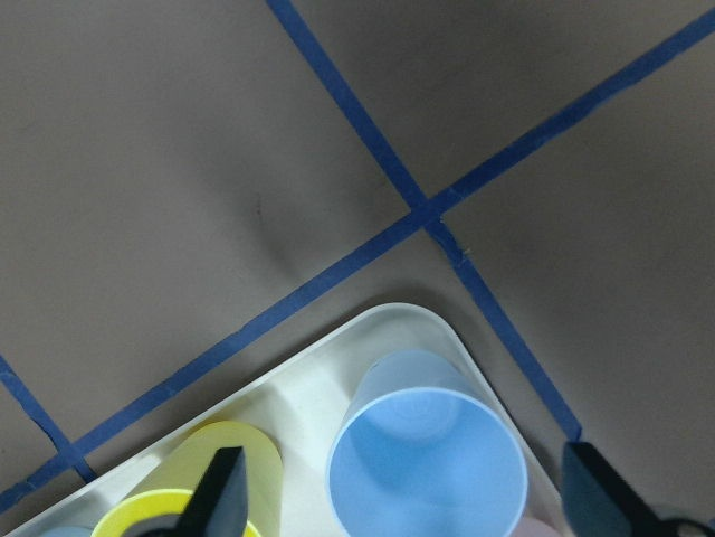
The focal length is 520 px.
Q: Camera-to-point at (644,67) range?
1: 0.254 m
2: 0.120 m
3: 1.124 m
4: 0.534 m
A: 1
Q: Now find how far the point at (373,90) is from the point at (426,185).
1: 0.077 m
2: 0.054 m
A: 2
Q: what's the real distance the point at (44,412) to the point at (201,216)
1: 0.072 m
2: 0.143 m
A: 2
